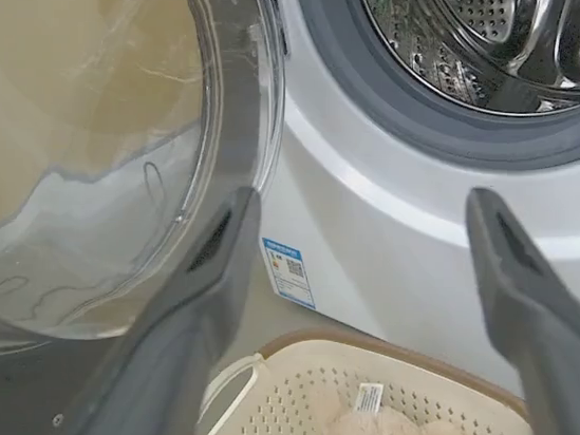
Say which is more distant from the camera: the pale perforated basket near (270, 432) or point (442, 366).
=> pale perforated basket near (270, 432)
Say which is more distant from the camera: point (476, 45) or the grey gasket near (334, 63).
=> point (476, 45)
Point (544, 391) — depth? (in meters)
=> 0.071
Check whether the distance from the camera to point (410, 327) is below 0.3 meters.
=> no
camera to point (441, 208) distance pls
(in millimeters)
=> 503
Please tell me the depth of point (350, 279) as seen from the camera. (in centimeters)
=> 64.4
